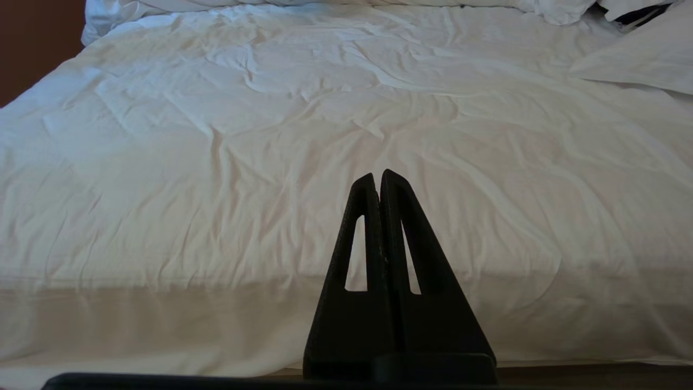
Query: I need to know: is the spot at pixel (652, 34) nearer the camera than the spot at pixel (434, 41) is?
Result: Yep.
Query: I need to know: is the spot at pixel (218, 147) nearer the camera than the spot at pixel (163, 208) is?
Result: Nope.
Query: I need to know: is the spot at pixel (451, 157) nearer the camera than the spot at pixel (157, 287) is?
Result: Nope.
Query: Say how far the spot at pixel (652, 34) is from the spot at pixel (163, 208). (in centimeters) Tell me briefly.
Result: 94.2cm
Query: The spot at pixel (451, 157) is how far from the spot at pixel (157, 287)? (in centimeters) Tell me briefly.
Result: Somewhere around 47.1cm.
